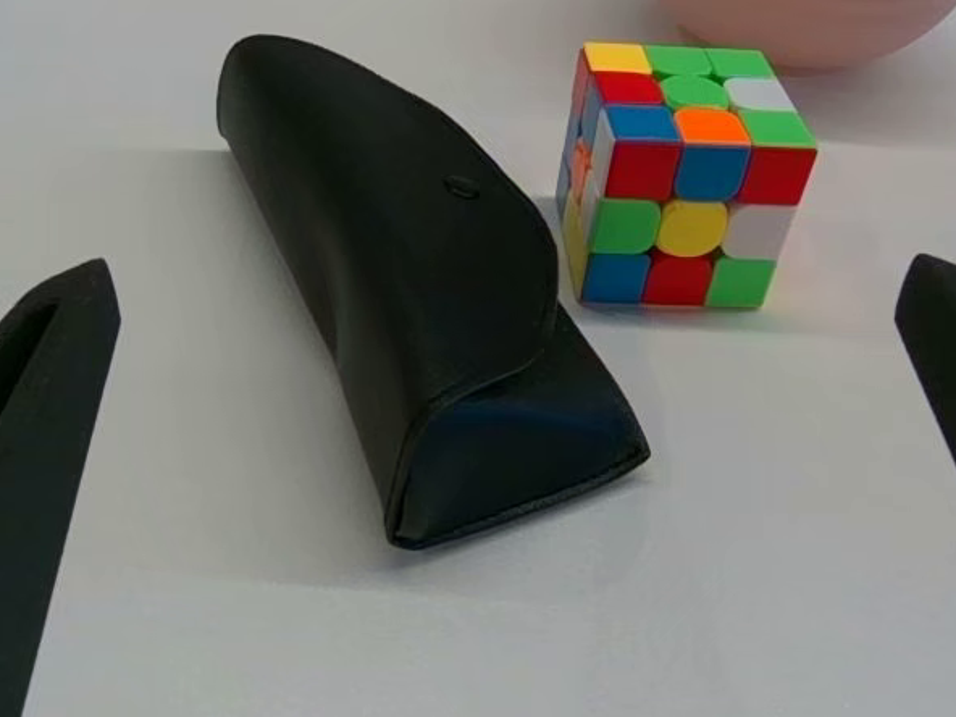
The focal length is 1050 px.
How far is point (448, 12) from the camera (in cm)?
44.1
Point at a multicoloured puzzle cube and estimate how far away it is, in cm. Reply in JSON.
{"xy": [690, 147], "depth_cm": 26.4}
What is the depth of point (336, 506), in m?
0.240
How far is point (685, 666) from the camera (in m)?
0.214
